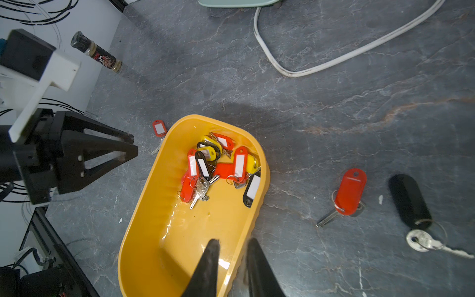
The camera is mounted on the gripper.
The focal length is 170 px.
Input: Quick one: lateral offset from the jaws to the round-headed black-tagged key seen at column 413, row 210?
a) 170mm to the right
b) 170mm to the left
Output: a) 170mm to the right
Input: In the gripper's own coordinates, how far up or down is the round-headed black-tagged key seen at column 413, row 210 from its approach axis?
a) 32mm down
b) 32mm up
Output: a) 32mm down
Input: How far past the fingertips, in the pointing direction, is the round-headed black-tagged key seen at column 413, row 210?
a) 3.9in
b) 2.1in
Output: b) 2.1in
